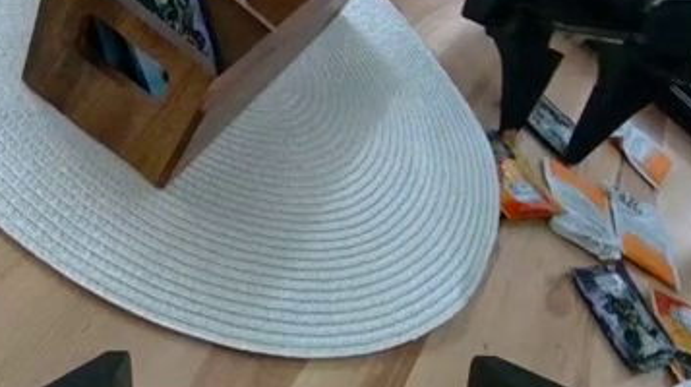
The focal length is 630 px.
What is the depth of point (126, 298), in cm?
24.7
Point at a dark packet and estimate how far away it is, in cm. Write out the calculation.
Position in the image: (614, 300)
Opposite edges: (594, 267), (658, 368)
Apparent size = sqrt((658 - 594)^2 + (368 - 267)^2) = 120 px
Real size ≈ 7.4 cm
Depth = focal length * real size / apparent size = 630 * 7.4 / 120 = 38.9 cm
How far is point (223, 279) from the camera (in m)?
0.273
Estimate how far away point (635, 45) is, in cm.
36.3
